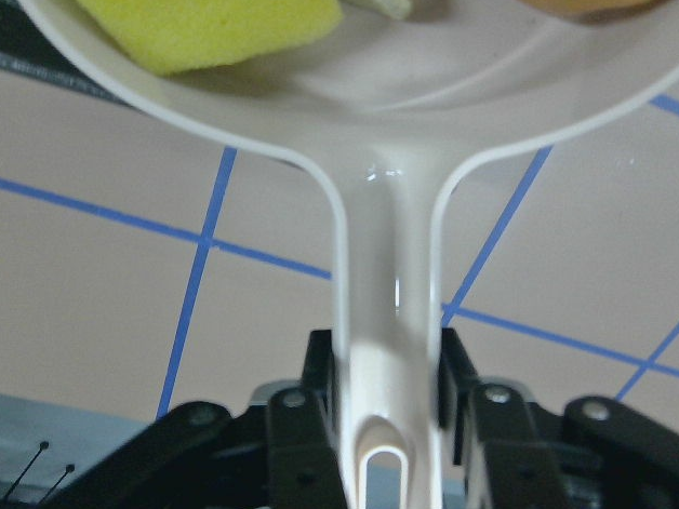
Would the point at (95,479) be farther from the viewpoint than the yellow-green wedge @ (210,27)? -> no
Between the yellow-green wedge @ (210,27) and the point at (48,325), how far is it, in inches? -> approximately 15.7 in
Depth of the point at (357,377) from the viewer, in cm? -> approximately 14.6 cm
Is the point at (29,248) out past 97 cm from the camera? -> no
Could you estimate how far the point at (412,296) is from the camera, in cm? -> approximately 14.3 cm
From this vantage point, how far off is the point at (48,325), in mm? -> approximately 455 mm
